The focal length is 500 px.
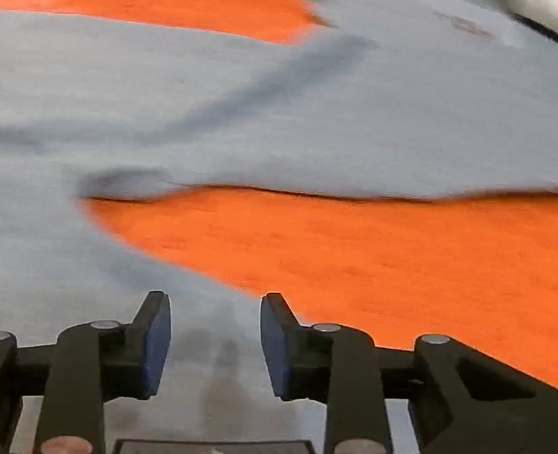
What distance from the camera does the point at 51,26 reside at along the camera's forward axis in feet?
1.15

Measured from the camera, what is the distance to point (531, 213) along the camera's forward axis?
0.955 feet

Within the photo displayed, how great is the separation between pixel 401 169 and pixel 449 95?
7.8 centimetres

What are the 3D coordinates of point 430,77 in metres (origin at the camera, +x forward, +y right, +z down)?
(0.334, 0.110, -0.103)

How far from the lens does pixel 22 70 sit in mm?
319

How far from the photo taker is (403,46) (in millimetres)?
359

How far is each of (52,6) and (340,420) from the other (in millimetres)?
429

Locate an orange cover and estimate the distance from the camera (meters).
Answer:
(428, 244), 0.276 meters

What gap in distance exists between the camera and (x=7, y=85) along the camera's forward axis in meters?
0.31

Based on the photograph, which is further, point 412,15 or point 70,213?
point 412,15

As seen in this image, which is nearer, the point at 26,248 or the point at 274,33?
the point at 26,248

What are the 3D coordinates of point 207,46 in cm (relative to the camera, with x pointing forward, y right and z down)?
(34.3, -5.0, -13.0)

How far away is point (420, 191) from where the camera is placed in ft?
0.94

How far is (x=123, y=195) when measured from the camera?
0.27 meters

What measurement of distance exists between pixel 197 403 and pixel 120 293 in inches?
2.54

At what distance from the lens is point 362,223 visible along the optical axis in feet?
0.92

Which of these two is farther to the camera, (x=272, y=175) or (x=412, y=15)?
(x=412, y=15)

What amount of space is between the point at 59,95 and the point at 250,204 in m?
0.15
